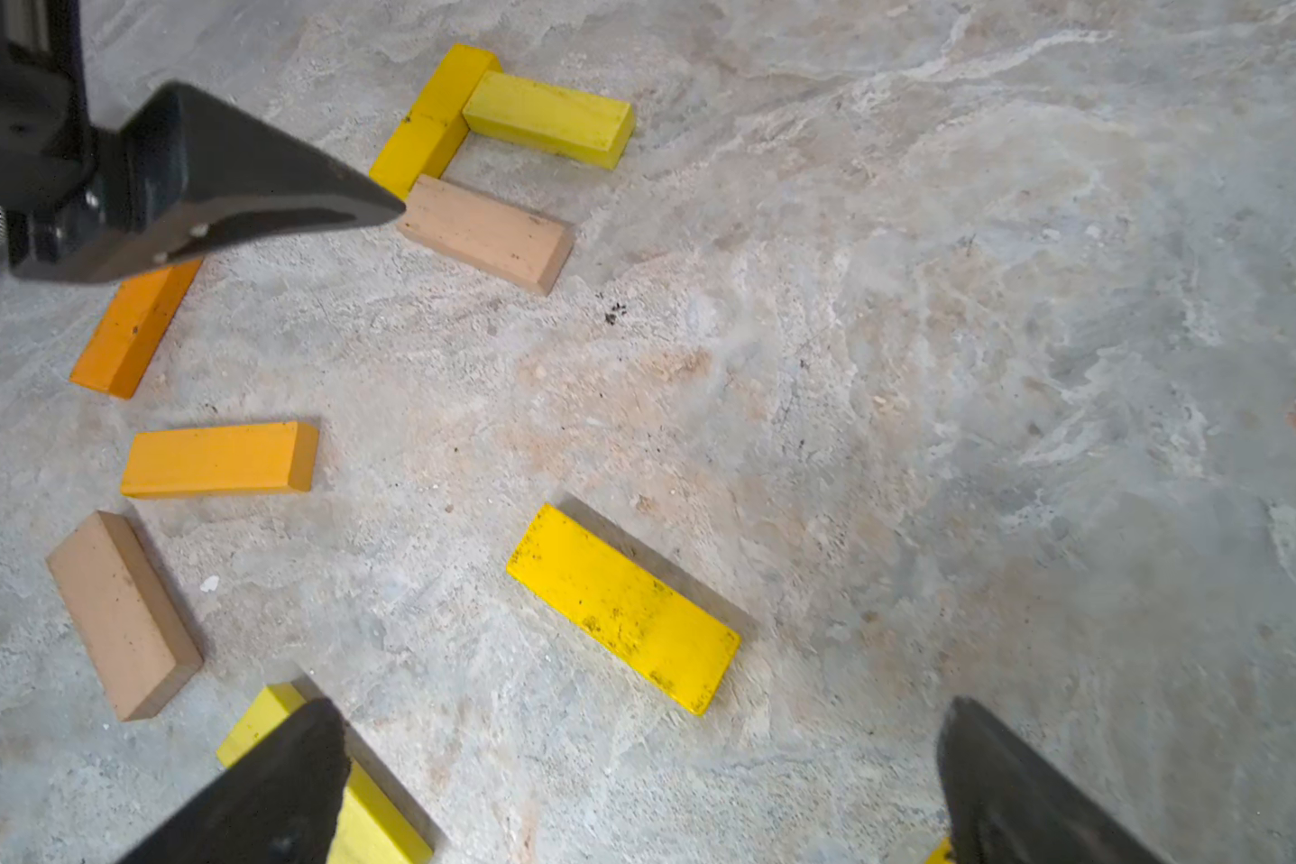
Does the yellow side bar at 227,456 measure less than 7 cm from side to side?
Yes.
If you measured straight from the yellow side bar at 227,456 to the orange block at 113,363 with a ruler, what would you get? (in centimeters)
9.9 cm.
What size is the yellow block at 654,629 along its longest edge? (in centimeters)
9.0 cm.
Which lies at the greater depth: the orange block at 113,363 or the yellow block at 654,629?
The orange block.
